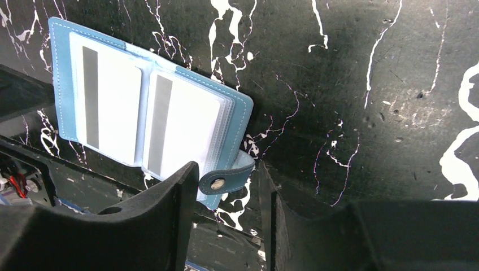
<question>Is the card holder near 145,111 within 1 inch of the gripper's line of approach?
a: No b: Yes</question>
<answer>a</answer>
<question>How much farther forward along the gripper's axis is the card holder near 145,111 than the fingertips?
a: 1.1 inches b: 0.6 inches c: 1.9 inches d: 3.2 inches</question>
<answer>c</answer>
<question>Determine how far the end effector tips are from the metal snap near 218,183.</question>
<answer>0.4 inches.</answer>
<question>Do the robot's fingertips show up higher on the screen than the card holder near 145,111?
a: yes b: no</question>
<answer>b</answer>
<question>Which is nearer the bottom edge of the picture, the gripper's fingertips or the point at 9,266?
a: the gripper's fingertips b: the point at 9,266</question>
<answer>b</answer>
